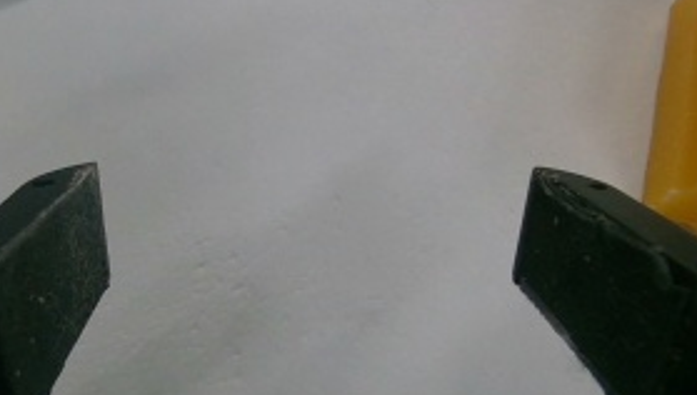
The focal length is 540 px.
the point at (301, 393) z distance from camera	142 mm
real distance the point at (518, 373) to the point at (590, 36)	138 mm
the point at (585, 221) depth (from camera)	90 mm
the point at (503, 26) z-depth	218 mm
